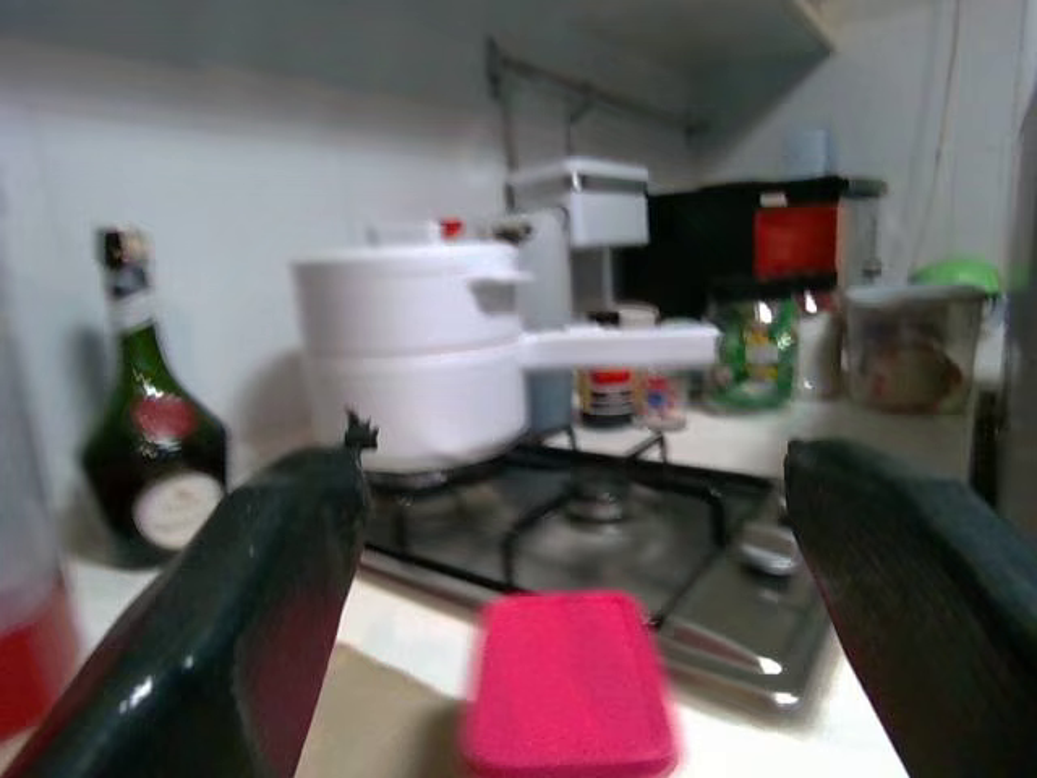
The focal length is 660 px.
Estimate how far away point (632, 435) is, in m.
0.737
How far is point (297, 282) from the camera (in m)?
0.517
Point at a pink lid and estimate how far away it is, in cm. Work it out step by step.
Position in the image: (566, 679)
Opposite edges: (473, 683), (666, 683)
Size in the image = 666 - 473 = 193 px
Real size ≈ 6.3 cm
Distance from the camera = focal length * real size / size in the image = 660 * 6.3 / 193 = 21.5 cm
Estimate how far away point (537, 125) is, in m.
0.967
